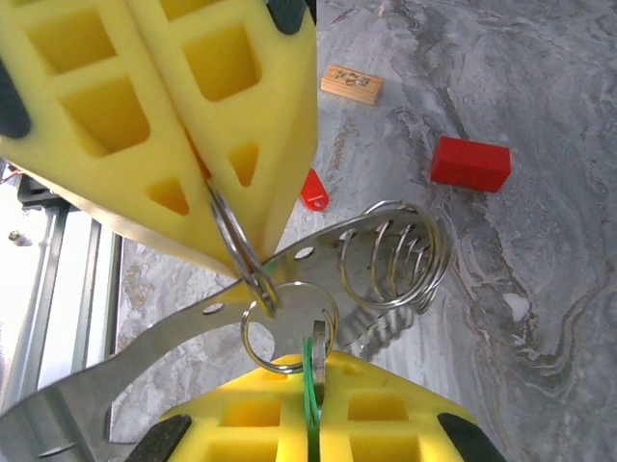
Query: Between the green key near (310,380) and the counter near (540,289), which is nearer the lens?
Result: green key
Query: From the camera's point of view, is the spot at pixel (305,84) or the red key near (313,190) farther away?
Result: red key near (313,190)
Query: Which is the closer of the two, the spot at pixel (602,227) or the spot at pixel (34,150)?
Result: spot at pixel (34,150)
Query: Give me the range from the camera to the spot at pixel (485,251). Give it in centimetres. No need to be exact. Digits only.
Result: 30
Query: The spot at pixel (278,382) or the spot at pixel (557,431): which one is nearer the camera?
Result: spot at pixel (278,382)
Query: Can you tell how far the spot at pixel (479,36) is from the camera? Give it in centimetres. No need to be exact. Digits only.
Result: 47
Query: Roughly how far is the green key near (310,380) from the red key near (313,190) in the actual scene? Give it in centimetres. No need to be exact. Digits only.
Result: 26
